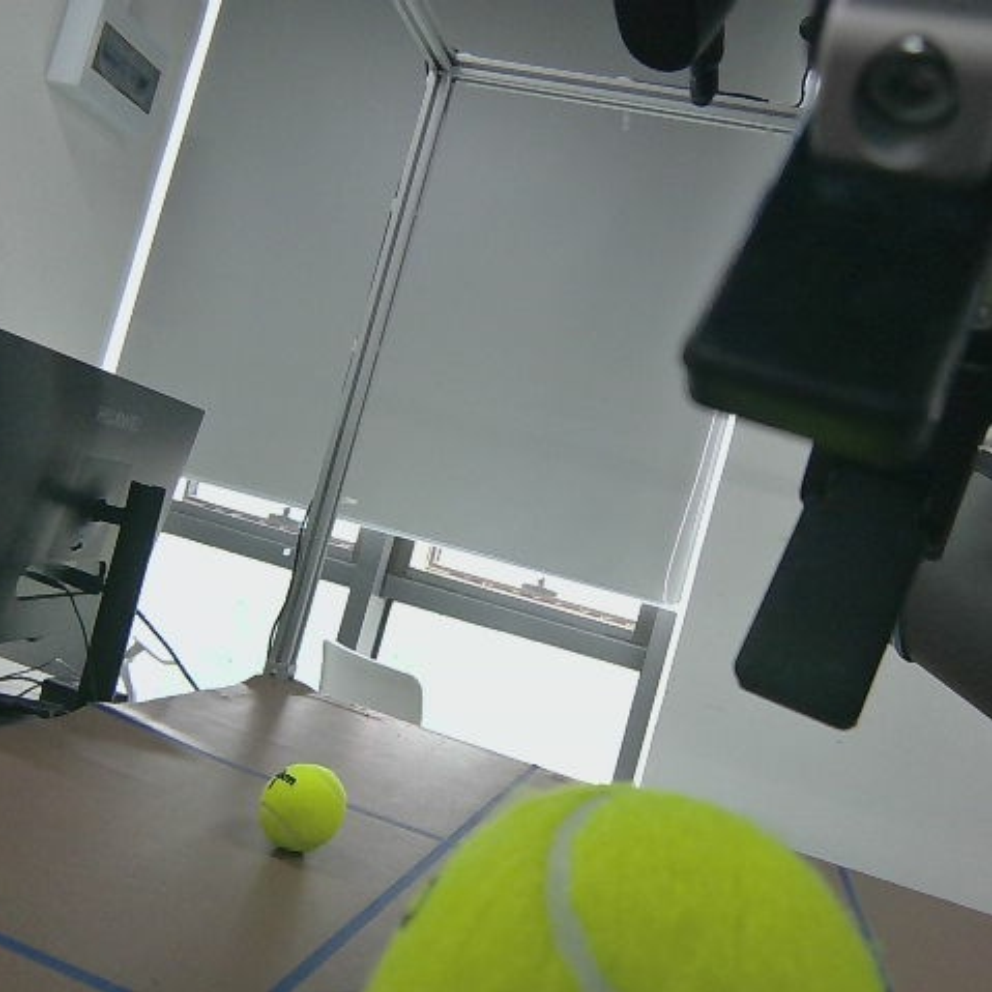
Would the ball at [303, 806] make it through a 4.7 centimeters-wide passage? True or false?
false

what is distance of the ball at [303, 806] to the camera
0.749 meters

